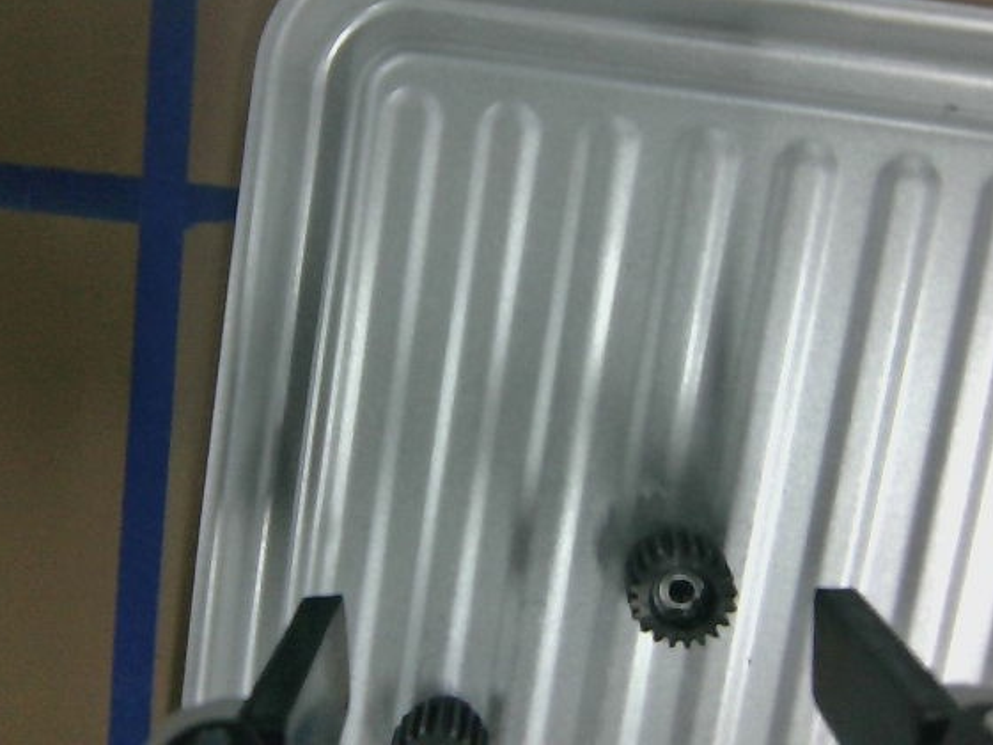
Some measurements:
Q: What's the depth to the small black gear at (678, 575)?
A: 0.169 m
Q: Not the length, the width: how wide is the small black gear at (678, 575)?
A: 0.022 m
